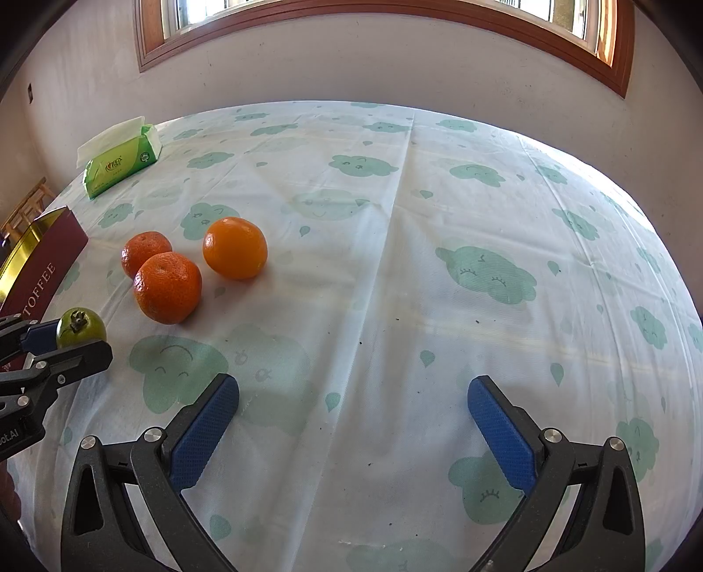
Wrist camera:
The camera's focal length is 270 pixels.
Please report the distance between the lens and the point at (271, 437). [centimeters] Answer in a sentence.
The estimated depth of the point at (271, 437) from the camera is 9.9 cm.
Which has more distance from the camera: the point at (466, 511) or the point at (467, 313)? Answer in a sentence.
When the point at (467, 313) and the point at (466, 511) are compared by camera distance, the farther is the point at (467, 313).
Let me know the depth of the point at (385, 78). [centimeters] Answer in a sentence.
Along the camera's viewing axis, the point at (385, 78) is 49.9 cm out.
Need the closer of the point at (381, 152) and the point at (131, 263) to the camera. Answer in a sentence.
Of the point at (381, 152) and the point at (131, 263), nearest the camera position is the point at (131, 263).
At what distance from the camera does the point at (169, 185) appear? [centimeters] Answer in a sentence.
From the viewpoint of this photo, the point at (169, 185) is 23.3 cm away.
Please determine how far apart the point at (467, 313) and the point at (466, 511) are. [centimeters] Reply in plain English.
Straight-line distance, the point at (467, 313) to the point at (466, 511): 10.0 cm.
